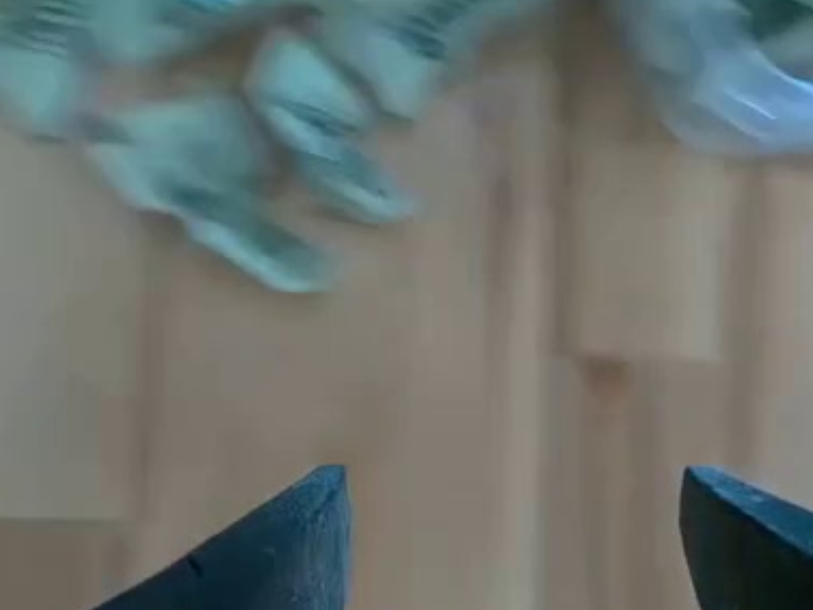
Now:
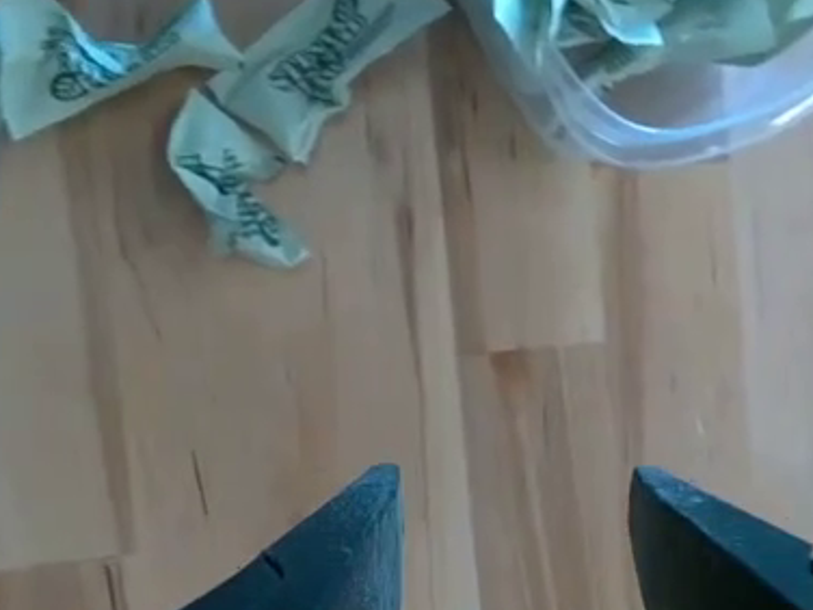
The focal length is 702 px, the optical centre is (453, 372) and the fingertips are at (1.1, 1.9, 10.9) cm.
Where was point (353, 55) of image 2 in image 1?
[473, 11]
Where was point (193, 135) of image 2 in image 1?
[292, 74]
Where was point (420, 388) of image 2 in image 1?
[497, 385]
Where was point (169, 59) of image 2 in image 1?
out of view
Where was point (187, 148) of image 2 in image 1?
[283, 86]
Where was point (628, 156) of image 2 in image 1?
[780, 131]
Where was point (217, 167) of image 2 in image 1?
[311, 107]
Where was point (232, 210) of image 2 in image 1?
[321, 149]
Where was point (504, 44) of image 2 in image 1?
[649, 3]
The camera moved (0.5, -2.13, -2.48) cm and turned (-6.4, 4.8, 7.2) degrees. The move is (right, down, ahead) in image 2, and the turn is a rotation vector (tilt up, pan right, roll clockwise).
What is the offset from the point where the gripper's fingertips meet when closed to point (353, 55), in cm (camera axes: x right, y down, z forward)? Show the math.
Same point in image 1: (473, 11)
Lens distortion: small
Corrected for the turn = (473, 11) rotated by (6.4, -4.8, -7.2) degrees = (360, -92)
Disparity in y = -92 - 55 = -147 px
Pixels from centre = -92 - 372 = -464 px
Depth = (focal length * move down - pixels from centre * move ahead) / disparity = (702 * (-2.13) - (-464) * (-2.48)) / (-147) = (-1495.26 - 1150.72) / (-147) = -2645.98 / (-147) = 18.0 cm
Right of the camera = (x - centre x) * depth / focal length = (353 - 453) * 18.0 / 702 = -2.6 cm
Down from the camera = (y - centre y) * depth / focal length = (55 - 372) * 18.0 / 702 = -8.1 cm
From the fingertips = (right, down, depth) - fingertips = (-2.6, -8.1, 18.0) - (1.1, 1.9, 10.9) = (-3.7, -10.0, 7.1) cm
Would the fingertips close on that exact spot? no
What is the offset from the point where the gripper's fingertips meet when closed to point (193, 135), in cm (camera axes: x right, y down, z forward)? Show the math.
Same point in image 1: (292, 74)
Lens distortion: small
Corrected for the turn = (292, 74) rotated by (6.4, -4.8, -7.2) degrees = (173, -4)
Disparity in y = -4 - 135 = -139 px
Pixels from centre = -4 - 372 = -376 px
Depth = (focal length * move down - pixels from centre * move ahead) / disparity = (702 * (-2.13) - (-376) * (-2.48)) / (-139) = (-1495.26 - 932.48) / (-139) = -2427.74 / (-139) = 17.5 cm
Right of the camera = (x - centre x) * depth / focal length = (193 - 453) * 17.5 / 702 = -6.5 cm
Down from the camera = (y - centre y) * depth / focal length = (135 - 372) * 17.5 / 702 = -5.9 cm
From the fingertips = (right, down, depth) - fingertips = (-6.5, -5.9, 17.5) - (1.1, 1.9, 10.9) = (-7.6, -7.8, 6.6) cm
Would the fingertips close on that exact spot? no
